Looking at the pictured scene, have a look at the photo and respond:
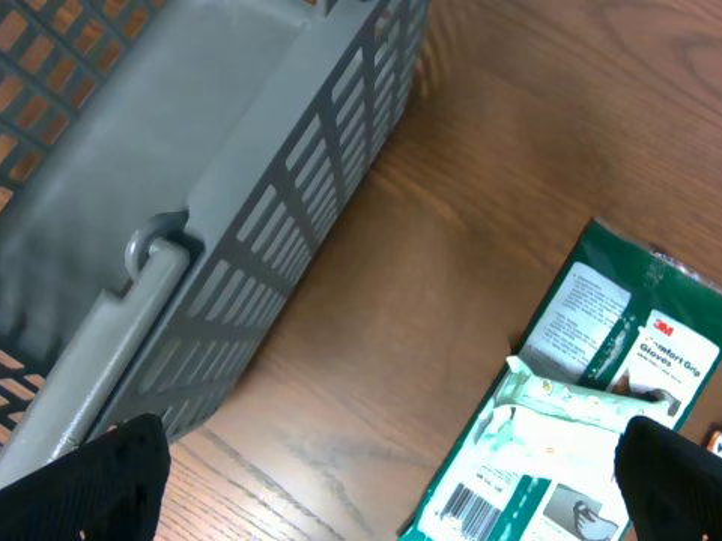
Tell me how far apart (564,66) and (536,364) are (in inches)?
10.65

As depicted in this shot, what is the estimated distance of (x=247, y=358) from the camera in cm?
35.7

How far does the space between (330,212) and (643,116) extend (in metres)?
0.301

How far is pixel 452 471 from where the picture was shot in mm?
364

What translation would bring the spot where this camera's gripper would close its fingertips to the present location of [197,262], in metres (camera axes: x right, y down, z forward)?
(-0.051, -0.036, 0.049)

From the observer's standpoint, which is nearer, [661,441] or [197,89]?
[661,441]

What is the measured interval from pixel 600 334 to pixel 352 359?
0.196m

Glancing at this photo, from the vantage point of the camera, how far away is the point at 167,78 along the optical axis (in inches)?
16.99

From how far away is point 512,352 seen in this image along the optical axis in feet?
1.265

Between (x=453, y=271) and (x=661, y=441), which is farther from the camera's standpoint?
(x=453, y=271)

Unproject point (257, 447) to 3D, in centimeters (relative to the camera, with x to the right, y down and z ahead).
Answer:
(-8.1, 13.9, 38.7)

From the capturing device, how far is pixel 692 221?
0.395 metres

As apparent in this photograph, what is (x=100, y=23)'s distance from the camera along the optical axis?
38.4 cm

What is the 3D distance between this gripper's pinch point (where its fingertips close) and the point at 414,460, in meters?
0.305

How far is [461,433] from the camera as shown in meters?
0.377

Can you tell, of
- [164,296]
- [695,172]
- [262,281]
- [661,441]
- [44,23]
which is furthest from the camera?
[695,172]

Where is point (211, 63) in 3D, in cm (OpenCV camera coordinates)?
(-13.0, -18.0, 43.2)

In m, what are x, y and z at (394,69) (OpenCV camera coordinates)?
(0.020, -0.116, 0.281)

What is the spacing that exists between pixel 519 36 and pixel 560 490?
39.0 centimetres

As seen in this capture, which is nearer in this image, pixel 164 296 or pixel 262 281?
pixel 164 296

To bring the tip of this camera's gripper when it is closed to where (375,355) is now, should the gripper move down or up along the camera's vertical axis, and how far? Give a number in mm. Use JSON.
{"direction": "down", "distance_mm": 35}

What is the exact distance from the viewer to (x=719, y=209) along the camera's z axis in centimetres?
39.6

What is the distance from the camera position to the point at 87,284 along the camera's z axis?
40.2 centimetres

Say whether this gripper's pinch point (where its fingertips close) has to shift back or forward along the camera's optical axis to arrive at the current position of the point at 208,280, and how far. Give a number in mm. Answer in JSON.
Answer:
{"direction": "forward", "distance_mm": 83}

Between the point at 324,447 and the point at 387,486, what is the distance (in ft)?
0.187

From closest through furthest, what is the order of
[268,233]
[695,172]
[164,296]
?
[164,296], [268,233], [695,172]

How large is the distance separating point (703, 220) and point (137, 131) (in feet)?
1.593
